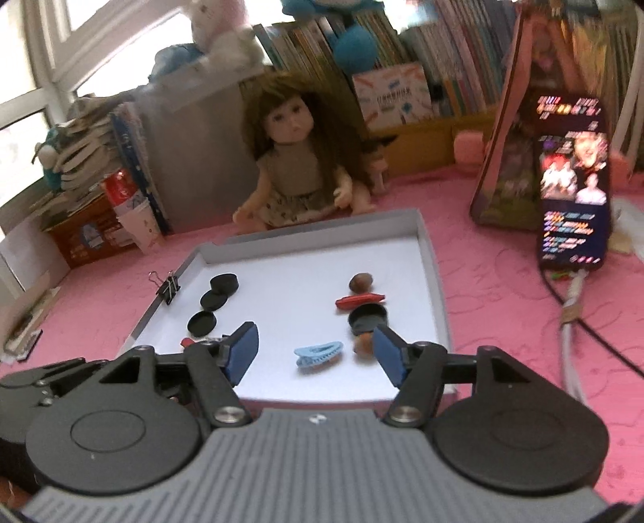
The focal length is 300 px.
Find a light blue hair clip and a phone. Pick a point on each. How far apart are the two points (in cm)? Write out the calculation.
Light blue hair clip: at (312, 356), depth ≈ 22.5 cm
Phone: at (568, 229), depth ≈ 20.9 cm
Difference in the image plane ≈ 26.2 cm
Depth difference = 22.5 - 20.9 = 1.6 cm
Straight-line distance = √(difference in the image plane² + depth difference²) = √(26.2² + 1.6²) = 26.2 cm
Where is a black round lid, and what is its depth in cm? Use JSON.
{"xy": [202, 324], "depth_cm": 30.1}
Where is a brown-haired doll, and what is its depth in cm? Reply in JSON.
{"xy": [305, 149], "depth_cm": 40.6}
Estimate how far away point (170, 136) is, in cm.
49.5
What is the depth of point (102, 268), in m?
0.568
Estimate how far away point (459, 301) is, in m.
0.246
